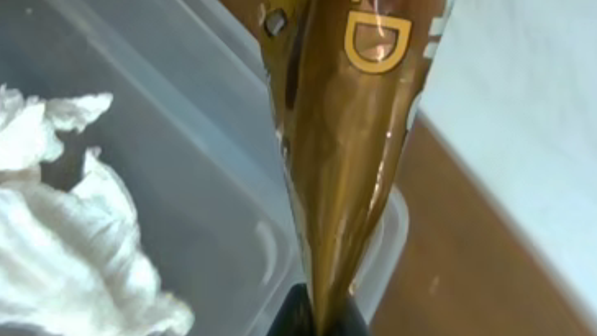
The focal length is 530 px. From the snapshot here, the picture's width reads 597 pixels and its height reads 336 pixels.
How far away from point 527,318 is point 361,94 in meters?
0.463

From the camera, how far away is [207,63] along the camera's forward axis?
316 mm

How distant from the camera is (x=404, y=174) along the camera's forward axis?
45.6 centimetres

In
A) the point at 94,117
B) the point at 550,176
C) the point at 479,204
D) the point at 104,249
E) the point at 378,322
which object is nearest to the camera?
the point at 104,249

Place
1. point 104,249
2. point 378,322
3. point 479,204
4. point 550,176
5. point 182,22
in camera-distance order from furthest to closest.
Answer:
point 479,204 > point 550,176 > point 378,322 > point 182,22 > point 104,249

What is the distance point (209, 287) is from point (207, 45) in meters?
0.144

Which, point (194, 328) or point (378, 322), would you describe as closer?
point (194, 328)

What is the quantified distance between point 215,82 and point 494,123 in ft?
0.848

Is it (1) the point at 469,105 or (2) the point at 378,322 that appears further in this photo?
(1) the point at 469,105

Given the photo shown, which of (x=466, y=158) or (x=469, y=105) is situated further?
(x=466, y=158)

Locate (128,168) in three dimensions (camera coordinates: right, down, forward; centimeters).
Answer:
(-10.4, -0.1, 33.3)

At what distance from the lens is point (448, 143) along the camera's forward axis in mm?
498

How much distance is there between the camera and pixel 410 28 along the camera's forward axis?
0.069 meters

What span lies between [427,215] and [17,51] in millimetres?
326

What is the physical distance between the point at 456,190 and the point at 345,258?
1.398 feet

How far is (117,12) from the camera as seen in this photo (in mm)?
330

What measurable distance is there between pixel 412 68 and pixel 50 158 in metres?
0.276

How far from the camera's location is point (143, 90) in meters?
0.355

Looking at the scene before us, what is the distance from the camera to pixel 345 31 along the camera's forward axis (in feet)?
0.231

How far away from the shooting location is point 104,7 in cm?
33.5

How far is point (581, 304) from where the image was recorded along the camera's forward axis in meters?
0.512

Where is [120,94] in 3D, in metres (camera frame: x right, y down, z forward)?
(-0.115, -0.048, 0.347)

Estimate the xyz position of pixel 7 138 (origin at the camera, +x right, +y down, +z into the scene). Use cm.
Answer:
(-14.6, -1.5, 27.4)
